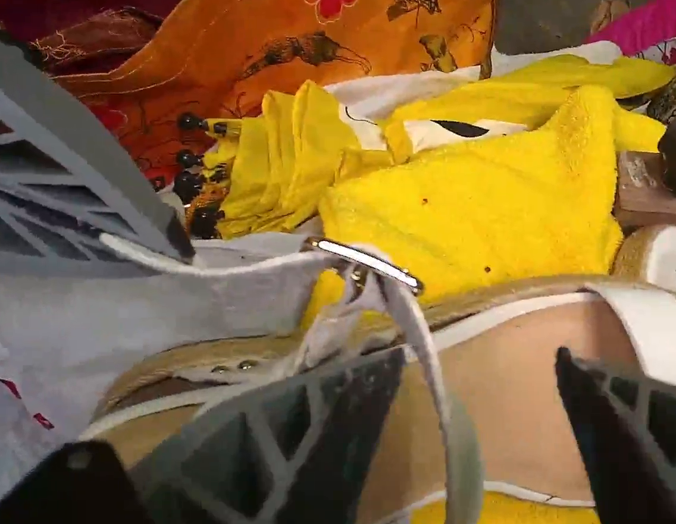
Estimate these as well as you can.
<question>Say which is more distant from the camera: the spot at (82,338) or the spot at (409,182). Use a full sentence.</question>
<answer>Out of the spot at (82,338) and the spot at (409,182), the one further from the camera is the spot at (409,182).</answer>
<question>Camera-to-tan footbed near (516,341) range, in cm? No need to be exact. Answer in a sentence.</question>
<answer>The distance from the camera to the tan footbed near (516,341) comes out to 21 cm.</answer>
<question>What's the range from the camera to the spot at (669,209), in cm? No need to be exact. Use a full sentence.</question>
<answer>The distance from the camera to the spot at (669,209) is 27 cm.</answer>
<question>distance camera the spot at (488,360)
[cm] No need to be exact. Use a full sentence.</question>
<answer>In this image, the depth of the spot at (488,360) is roughly 20 cm.</answer>
